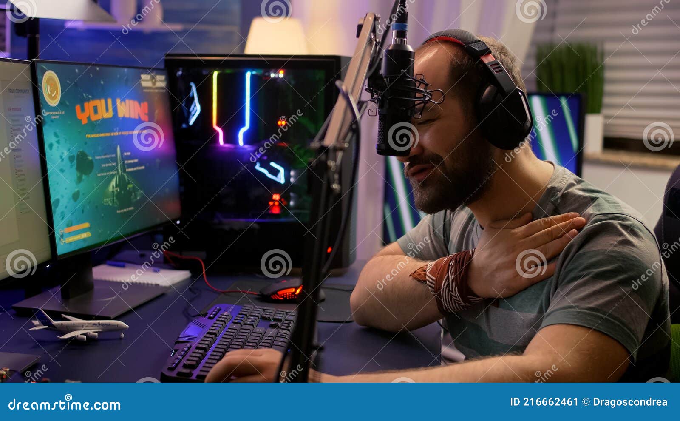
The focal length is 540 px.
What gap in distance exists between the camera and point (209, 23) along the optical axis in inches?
85.9

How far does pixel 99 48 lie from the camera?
6.79ft

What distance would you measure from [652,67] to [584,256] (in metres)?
1.74

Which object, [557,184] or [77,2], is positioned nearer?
[557,184]

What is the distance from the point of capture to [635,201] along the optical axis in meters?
2.20

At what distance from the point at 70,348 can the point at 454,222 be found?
34.6 inches

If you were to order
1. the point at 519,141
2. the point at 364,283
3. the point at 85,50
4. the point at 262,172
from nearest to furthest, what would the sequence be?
the point at 519,141 < the point at 364,283 < the point at 262,172 < the point at 85,50

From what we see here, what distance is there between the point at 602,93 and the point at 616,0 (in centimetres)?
38

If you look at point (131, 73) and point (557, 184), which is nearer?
point (557, 184)

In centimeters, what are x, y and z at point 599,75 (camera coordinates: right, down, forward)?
(109, -56, 225)

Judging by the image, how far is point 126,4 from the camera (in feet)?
6.86

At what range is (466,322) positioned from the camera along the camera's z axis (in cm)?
112

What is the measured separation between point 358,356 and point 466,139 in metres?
0.47

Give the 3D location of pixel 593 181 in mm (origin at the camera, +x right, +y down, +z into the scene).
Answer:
(1100, -126, 2332)

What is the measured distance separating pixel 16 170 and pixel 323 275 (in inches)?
32.9

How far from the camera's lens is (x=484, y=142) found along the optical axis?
106 centimetres

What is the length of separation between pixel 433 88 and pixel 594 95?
1576 millimetres

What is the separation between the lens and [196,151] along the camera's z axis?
1.58 meters

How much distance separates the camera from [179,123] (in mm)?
1570

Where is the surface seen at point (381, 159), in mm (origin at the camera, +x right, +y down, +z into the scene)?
(161, -201, 2111)
